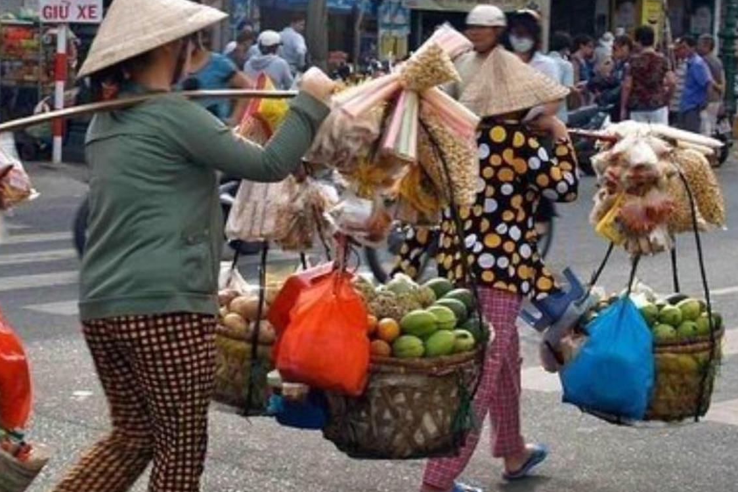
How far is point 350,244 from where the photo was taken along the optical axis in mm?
6287

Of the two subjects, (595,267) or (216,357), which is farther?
(595,267)

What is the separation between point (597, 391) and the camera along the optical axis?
671 centimetres

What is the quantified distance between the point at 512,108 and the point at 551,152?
28 centimetres

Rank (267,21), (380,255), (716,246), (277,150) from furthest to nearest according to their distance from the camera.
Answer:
1. (267,21)
2. (716,246)
3. (380,255)
4. (277,150)

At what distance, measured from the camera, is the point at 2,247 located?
46.9 ft

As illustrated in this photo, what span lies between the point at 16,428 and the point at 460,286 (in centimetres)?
191

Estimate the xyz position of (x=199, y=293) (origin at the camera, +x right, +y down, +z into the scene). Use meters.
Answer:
(-0.48, 0.13, 5.25)

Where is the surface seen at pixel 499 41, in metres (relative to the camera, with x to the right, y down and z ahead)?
(0.48, -0.76, 6.96)

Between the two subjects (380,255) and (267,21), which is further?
(267,21)

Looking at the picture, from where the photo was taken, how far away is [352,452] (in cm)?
600

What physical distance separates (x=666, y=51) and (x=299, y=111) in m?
25.9

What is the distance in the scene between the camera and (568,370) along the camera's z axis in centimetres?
680

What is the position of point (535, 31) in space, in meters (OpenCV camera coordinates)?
(0.75, -0.96, 8.40)

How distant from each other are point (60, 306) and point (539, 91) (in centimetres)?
523

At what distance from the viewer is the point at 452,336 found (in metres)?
6.06

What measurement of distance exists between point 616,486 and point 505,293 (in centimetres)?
108

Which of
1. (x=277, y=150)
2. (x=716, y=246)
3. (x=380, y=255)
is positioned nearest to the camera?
(x=277, y=150)

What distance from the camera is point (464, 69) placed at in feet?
22.6

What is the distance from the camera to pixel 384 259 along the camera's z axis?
12736 mm

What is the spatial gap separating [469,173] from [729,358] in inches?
178

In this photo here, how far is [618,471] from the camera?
7.70 meters

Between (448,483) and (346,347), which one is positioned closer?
(346,347)
